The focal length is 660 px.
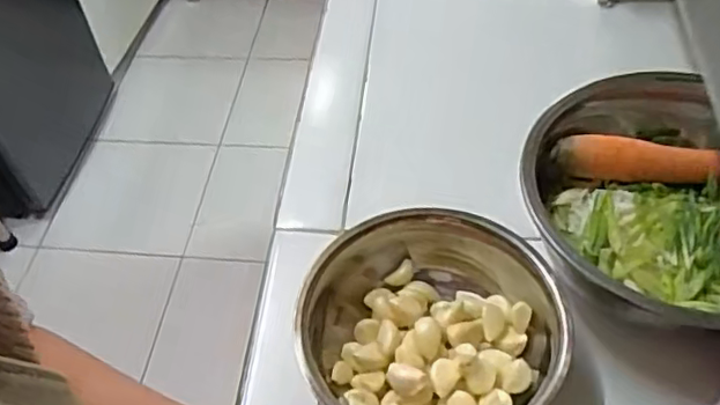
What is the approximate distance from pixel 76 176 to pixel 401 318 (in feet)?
6.356

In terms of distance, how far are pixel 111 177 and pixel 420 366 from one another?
6.200 ft

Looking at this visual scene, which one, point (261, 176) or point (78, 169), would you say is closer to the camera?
point (261, 176)

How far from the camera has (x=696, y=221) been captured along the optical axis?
0.478 m

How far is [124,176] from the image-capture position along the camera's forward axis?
2142 millimetres

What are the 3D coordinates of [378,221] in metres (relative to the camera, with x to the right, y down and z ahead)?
(0.014, 0.015, 0.502)

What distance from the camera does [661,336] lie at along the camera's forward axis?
0.491 m

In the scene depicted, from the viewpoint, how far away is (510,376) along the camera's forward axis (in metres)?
0.455

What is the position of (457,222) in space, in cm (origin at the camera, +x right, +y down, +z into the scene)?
(7.3, 1.5, 50.7)

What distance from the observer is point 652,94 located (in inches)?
23.29

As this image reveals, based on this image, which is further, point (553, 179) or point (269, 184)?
point (269, 184)

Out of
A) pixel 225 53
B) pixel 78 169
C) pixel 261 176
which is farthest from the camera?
pixel 225 53

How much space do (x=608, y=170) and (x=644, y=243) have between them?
0.072m

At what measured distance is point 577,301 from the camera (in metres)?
0.497

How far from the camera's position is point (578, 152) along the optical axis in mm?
526

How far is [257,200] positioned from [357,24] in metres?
0.691

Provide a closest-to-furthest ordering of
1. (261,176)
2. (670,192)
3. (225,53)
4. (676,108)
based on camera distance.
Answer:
(670,192) < (676,108) < (261,176) < (225,53)

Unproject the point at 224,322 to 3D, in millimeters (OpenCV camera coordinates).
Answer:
(-368, 326, 1789)

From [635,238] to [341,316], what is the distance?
231 mm

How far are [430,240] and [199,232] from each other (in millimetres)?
1462

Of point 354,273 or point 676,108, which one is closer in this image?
point 354,273

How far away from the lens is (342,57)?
150.5cm

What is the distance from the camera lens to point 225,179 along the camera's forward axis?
200.4 cm
